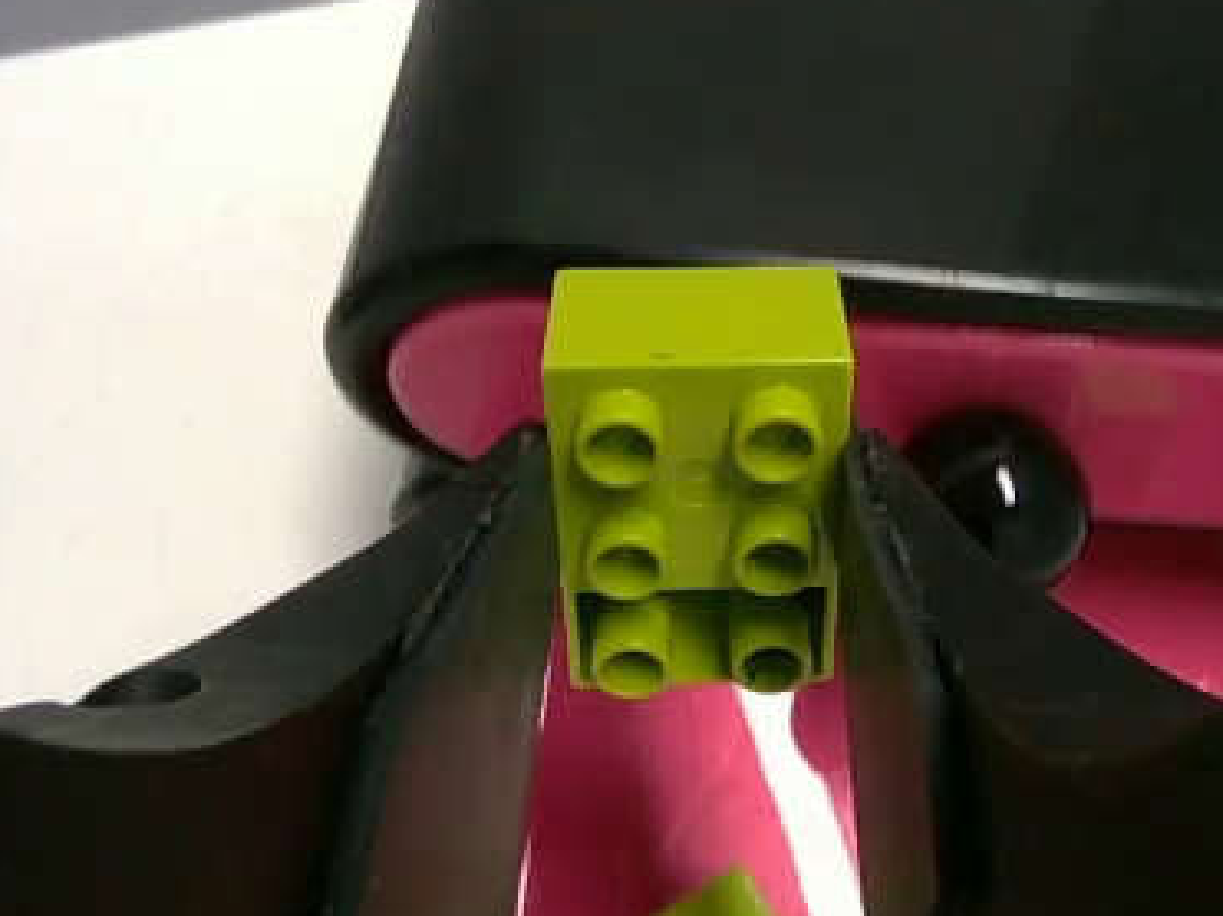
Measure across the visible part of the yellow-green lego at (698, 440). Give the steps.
Actual size ~ 4.8 cm
Endpoints: (698, 271), (698, 683)
Size in the image = 683 - 271 = 412 px
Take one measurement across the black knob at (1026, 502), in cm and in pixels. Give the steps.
Actual size ~ 2.7 cm
Endpoints: (943, 419), (1076, 551)
Size in the image = sqrt((1076 - 943)**2 + (551 - 419)**2) = 187 px
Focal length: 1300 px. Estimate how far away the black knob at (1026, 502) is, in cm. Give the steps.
Depth = focal length * actual size / size in the image = 1300 * 2.7 / 187 = 18.8 cm
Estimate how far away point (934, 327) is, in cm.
17.9
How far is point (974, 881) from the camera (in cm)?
6.2
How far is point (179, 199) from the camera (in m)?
0.401
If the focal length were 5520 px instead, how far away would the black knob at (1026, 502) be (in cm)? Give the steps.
Depth = focal length * actual size / size in the image = 5520 * 2.7 / 187 = 79.7 cm
